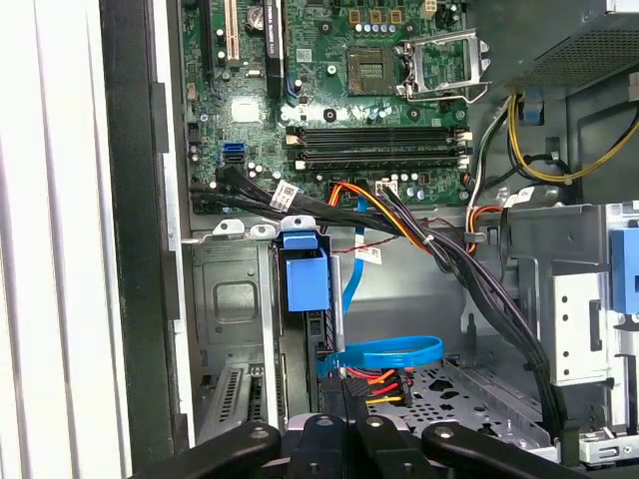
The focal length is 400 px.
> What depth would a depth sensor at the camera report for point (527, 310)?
28.8cm
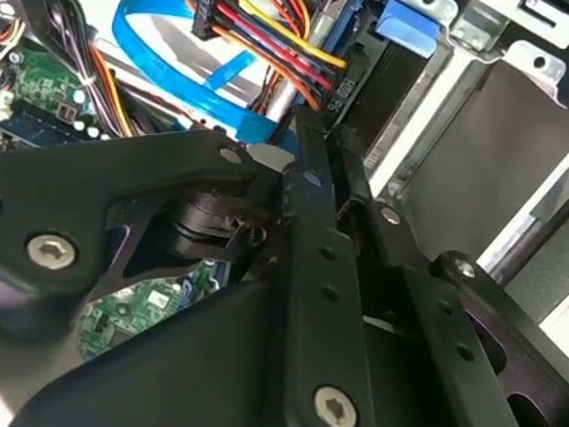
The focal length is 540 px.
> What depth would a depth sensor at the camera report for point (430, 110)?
15.9cm
